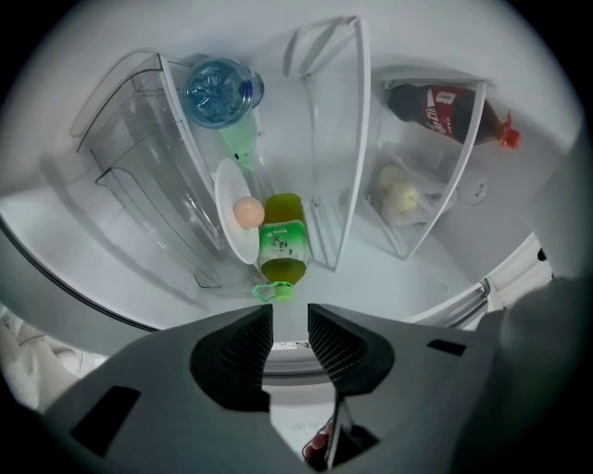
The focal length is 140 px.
Question: Need depth of the spot at pixel column 224, row 307 from the camera. A rough figure will do. Answer in a sentence.
Answer: Its depth is about 30 centimeters.

Question: between the spot at pixel column 387, row 196 and the green bottle at column 283, row 242 which is further from camera
Tell me briefly.
Answer: the spot at pixel column 387, row 196

Question: What is the distance between the camera and the spot at pixel column 384, row 218? A rough figure will do. Answer in a sentence.
Answer: I'd say 40 centimeters.

Question: I want the depth gap: how far behind the spot at pixel column 352, row 208 is the spot at pixel column 251, row 155? A rough figure will do. Tell me briefly.
Answer: Approximately 4 centimeters.

Question: Is the spot at pixel column 226, row 306 in excess of 15 centimeters from the lens?
Answer: yes

Question: need distance the spot at pixel column 224, row 307 to the green bottle at column 283, row 242
A rough figure will do. Tell me briefly.
Answer: Around 22 centimeters.

